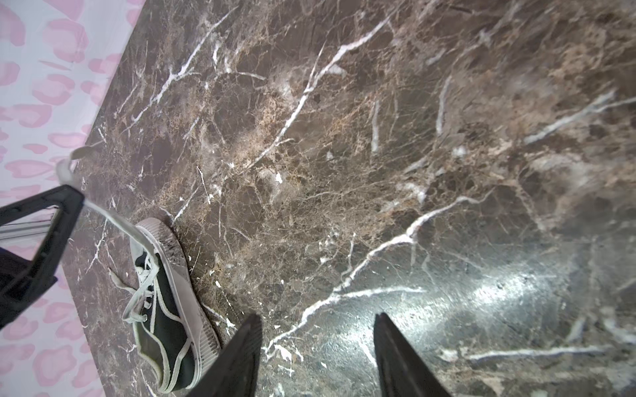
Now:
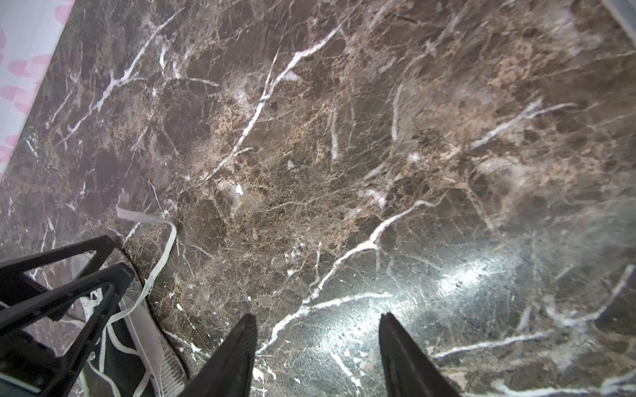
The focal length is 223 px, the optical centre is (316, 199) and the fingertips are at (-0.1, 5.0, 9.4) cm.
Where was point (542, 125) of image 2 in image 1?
[612, 120]
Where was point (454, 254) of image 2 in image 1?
[498, 254]
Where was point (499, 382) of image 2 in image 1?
[541, 394]
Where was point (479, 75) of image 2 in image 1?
[539, 65]
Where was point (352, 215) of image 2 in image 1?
[389, 208]
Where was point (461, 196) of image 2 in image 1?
[509, 193]
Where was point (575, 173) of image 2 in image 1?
out of view
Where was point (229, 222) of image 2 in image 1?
[268, 208]
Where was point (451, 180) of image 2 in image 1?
[499, 177]
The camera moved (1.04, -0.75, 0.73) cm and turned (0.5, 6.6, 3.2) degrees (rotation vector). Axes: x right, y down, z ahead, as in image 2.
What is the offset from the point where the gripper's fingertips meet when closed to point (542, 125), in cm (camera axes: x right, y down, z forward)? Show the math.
Match in image 1: (612, 120)
Lens distortion: small
Without the rotation = (612, 120) rotated by (-0.5, -6.6, -3.2) degrees = (546, 118)
Shift in y = 118 - 125 = -7 px, too small to triangulate
Depth ≈ 15.2 cm
Right of the camera ≈ 15.4 cm
Down from the camera ≈ -4.7 cm
From the fingertips = (right, down, depth) - fingertips = (15.4, -4.7, 15.2) - (-0.1, 5.0, 9.4) = (15.5, -9.7, 5.8) cm
Between the fingers? no
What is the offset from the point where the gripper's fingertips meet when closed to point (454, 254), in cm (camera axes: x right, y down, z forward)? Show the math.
Match in image 1: (498, 254)
Lens distortion: small
Without the rotation = (498, 254) rotated by (-0.5, -6.6, -3.2) degrees = (462, 243)
Shift in y = 243 - 254 = -11 px
Pixels from centre = 243 - 199 = 44 px
Depth = (focal length * move down - pixels from centre * move ahead) / shift = (223 * (-0.75) - 44 * 0.73) / (-11) = (-167.25 - 32.12) / (-11) = -199.37 / (-11) = 18.1 cm
Right of the camera ≈ 11.2 cm
Down from the camera ≈ 4.2 cm
From the fingertips = (right, down, depth) - fingertips = (11.2, 4.2, 18.1) - (-0.1, 5.0, 9.4) = (11.3, -0.8, 8.7) cm
Between the fingers? no
